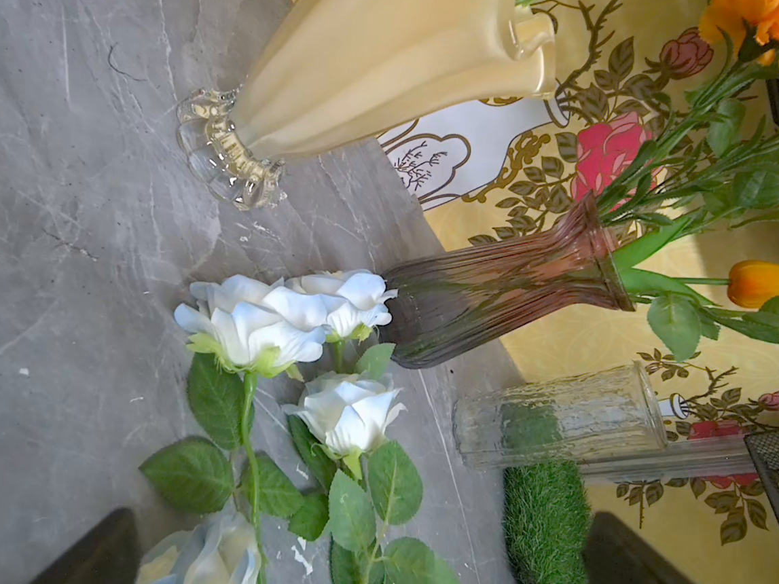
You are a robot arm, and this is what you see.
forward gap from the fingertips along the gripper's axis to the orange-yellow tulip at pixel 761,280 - 23.7 centimeters
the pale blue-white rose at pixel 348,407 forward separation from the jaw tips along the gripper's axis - 16.7 centimeters
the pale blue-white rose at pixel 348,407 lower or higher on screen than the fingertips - Higher
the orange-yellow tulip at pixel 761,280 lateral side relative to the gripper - Right
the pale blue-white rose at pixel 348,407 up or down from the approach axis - Down
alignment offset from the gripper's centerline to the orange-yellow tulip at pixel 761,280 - Right: 30.1 centimeters, then down: 6.6 centimeters
